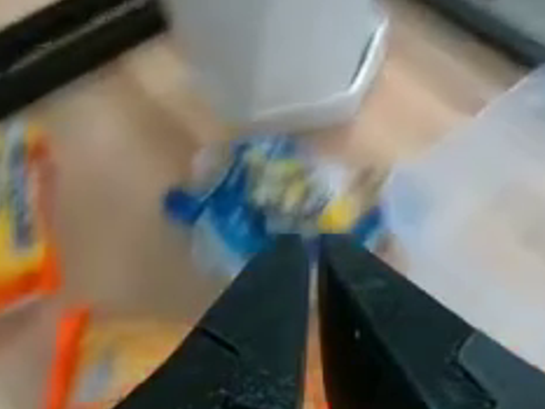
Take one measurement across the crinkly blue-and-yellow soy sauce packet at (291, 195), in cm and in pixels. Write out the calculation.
Actual size ≈ 11.9 cm
Edge pixels: (174, 219), (380, 178)
Apparent size = √((380 − 174)² + (219 − 178)²) = 210 px
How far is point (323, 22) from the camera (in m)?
0.412
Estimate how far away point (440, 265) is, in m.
0.386
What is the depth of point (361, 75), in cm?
45.5
